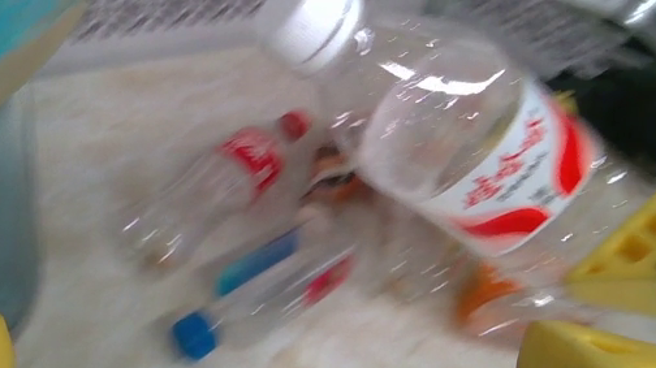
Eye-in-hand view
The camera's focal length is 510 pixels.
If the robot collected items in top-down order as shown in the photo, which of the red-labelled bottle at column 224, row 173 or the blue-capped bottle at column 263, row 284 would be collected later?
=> the blue-capped bottle
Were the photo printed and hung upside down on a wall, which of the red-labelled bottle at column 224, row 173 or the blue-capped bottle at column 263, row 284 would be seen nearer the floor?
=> the red-labelled bottle
